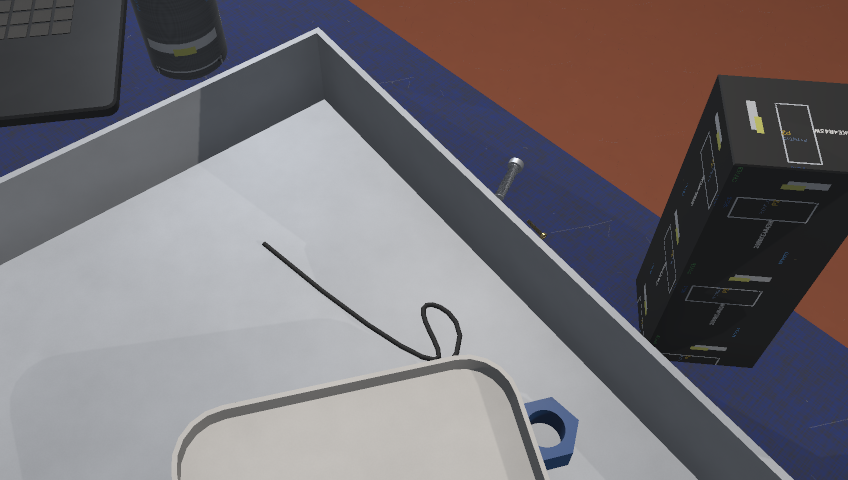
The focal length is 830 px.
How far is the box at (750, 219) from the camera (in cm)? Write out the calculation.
True size ≈ 9.9 cm
Endpoints: (672, 188), (834, 252)
Size in pixels = √((834 − 672)² + (252 − 188)²) = 174 px
Depth = focal length × true size ÷ size in pixels = 830 × 9.9 ÷ 174 = 47.2 cm
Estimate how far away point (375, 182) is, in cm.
65.8
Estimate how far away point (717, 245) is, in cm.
46.1
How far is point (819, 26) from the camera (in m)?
2.095
